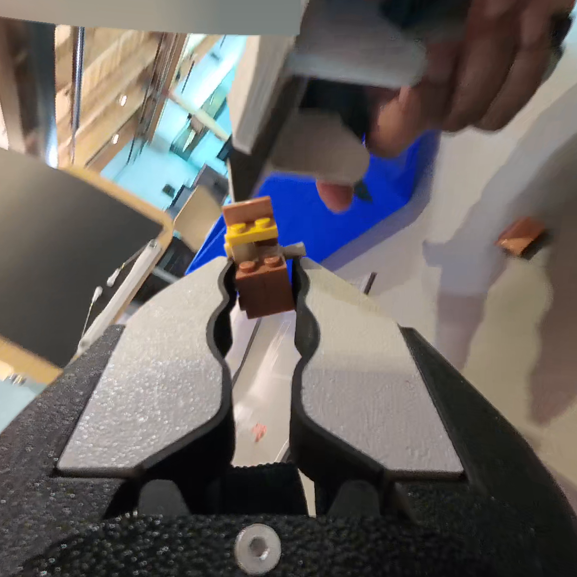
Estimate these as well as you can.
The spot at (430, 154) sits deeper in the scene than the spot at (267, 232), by 21 cm.
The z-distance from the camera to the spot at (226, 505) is 10 cm.
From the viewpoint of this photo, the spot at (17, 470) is 6 cm away.
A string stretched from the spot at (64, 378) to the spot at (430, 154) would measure 33 cm.
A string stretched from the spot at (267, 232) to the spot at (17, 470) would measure 8 cm.
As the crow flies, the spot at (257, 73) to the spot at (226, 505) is 13 cm.
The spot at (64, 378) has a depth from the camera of 8 cm.
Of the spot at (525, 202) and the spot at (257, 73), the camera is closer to the spot at (257, 73).
